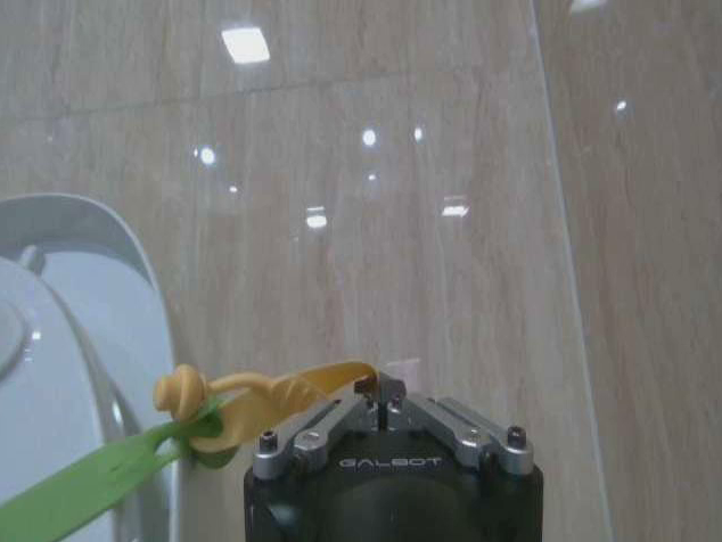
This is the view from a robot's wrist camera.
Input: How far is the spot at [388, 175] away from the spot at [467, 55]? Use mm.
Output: 212 mm
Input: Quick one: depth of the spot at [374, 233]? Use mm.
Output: 587 mm
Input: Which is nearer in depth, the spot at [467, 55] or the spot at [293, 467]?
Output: the spot at [293, 467]
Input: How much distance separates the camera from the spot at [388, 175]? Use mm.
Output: 601 mm
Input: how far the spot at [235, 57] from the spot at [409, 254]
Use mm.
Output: 407 mm
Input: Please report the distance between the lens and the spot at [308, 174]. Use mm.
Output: 611 mm
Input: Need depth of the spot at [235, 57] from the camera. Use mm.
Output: 659 mm
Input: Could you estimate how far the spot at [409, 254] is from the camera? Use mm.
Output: 577 mm
